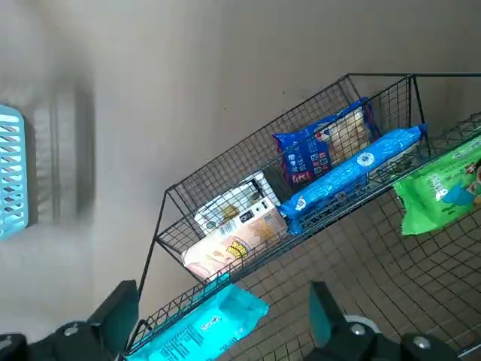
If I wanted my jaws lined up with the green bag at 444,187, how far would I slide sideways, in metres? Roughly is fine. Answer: right 0.16
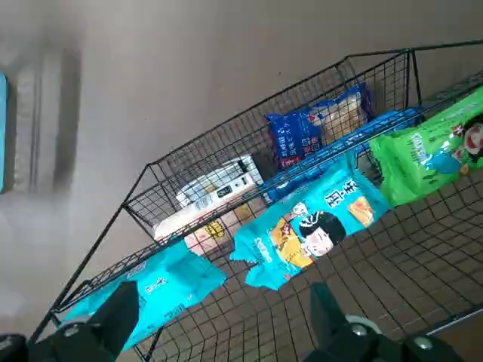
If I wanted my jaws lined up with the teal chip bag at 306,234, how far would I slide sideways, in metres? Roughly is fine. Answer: right 0.05
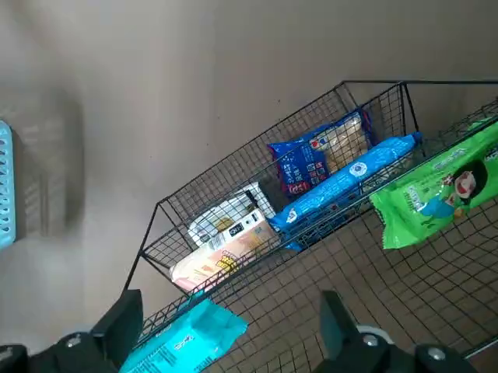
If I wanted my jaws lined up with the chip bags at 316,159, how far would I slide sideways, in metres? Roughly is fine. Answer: right 0.13
